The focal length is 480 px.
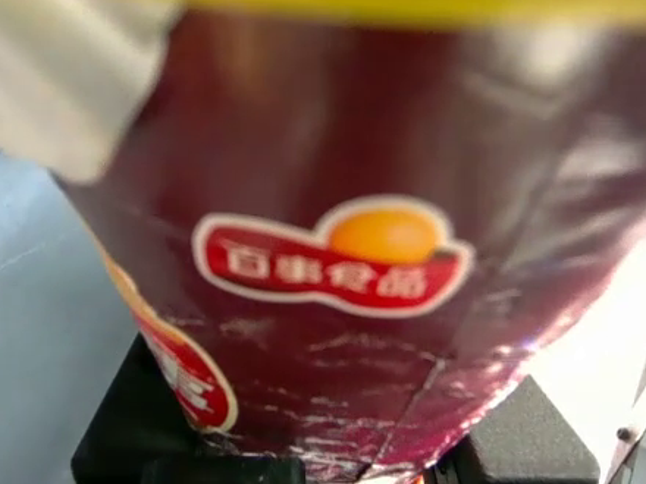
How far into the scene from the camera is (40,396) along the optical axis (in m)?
0.21

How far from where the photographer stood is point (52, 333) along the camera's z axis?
231 millimetres

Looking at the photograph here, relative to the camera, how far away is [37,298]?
0.24 metres

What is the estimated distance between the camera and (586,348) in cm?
37.6

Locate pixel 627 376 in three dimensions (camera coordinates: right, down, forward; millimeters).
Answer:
(220, 98, 370)

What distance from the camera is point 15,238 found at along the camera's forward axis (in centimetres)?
26.1

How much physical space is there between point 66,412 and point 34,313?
2.37 inches

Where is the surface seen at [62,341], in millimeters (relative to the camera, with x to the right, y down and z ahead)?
(-133, 51, 229)

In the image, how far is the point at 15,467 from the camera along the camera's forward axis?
0.20 metres

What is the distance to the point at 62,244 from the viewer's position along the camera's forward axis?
0.26 m

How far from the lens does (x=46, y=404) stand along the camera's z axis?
21.1cm

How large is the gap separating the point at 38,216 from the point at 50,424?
128mm

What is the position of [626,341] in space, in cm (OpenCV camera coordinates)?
(22.8, 7.5, 38.5)

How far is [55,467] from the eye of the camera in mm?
196

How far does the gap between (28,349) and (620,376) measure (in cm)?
39.4
